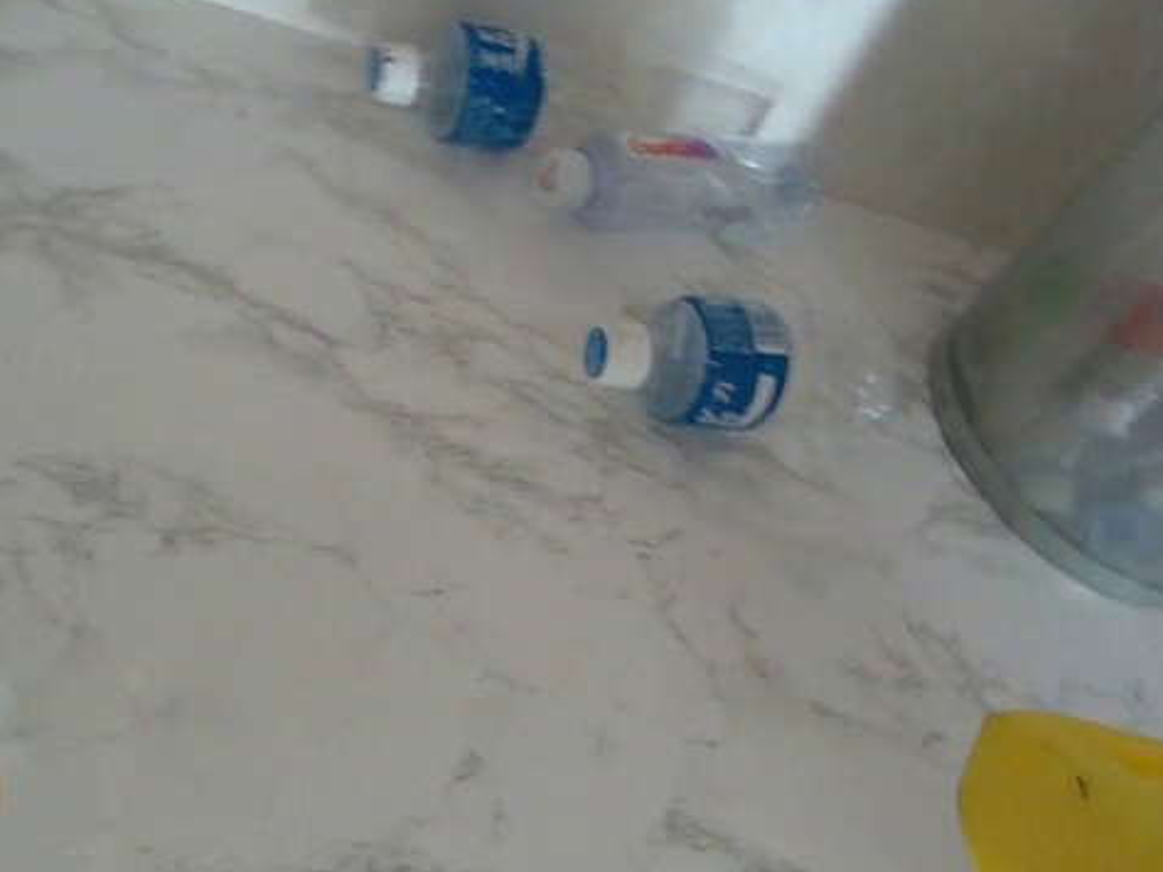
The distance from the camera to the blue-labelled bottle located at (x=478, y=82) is 51 cm.
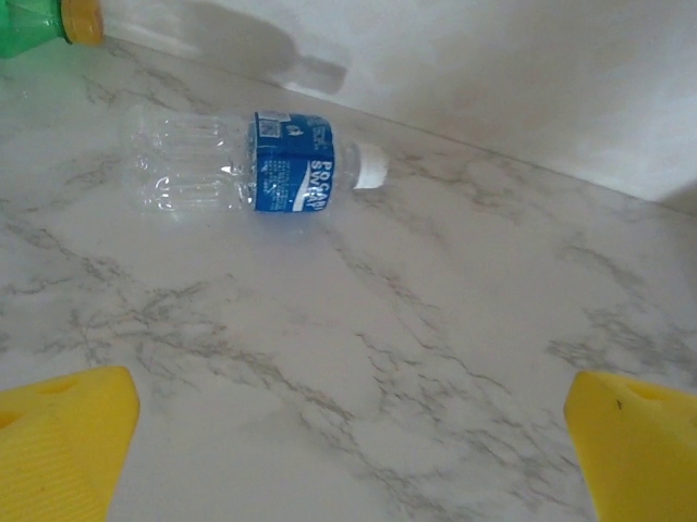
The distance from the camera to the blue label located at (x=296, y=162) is 25 cm.
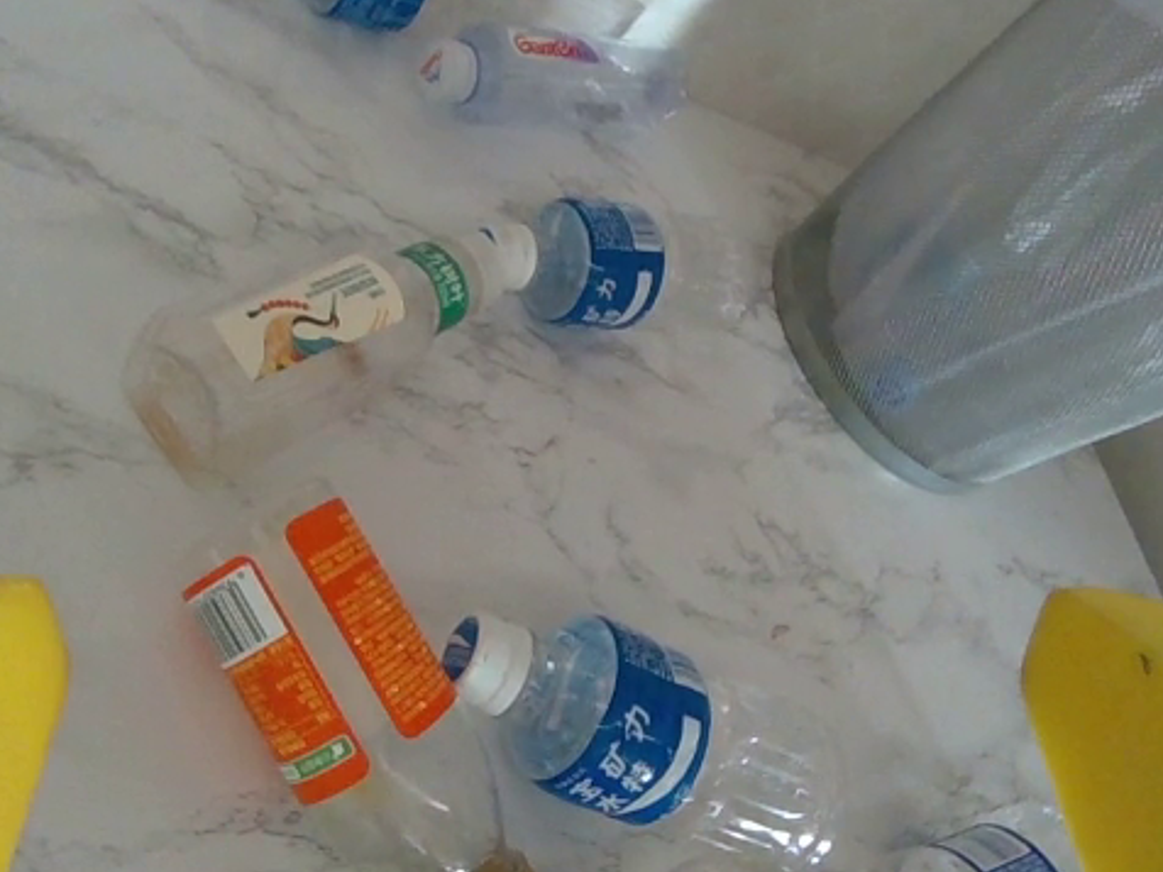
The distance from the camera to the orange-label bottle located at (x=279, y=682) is 28 cm.
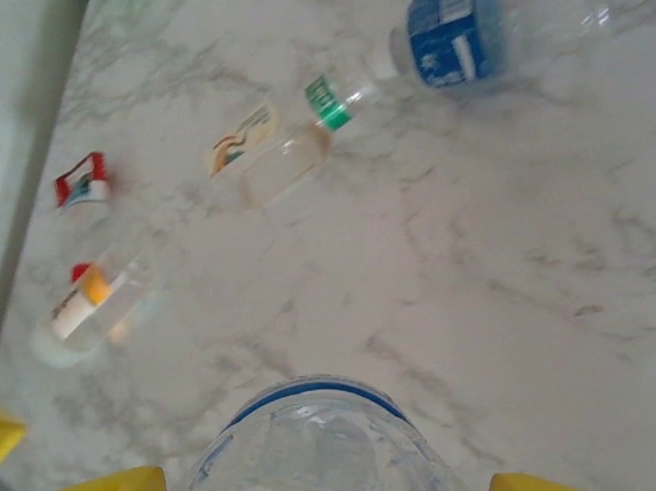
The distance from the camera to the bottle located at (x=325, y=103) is 39 cm.
